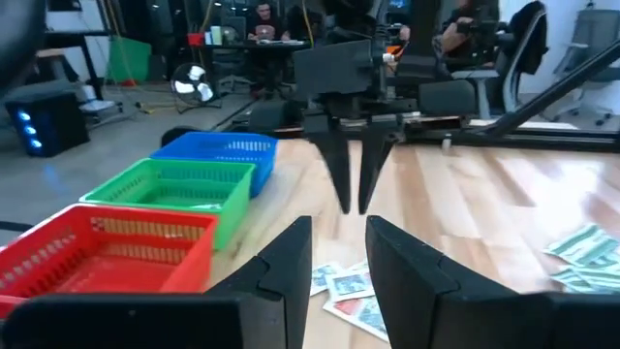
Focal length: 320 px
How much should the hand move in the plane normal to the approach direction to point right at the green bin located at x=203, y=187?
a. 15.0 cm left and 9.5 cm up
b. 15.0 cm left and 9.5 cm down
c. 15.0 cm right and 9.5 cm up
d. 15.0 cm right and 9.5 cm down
b
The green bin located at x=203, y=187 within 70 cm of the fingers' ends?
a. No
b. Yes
b
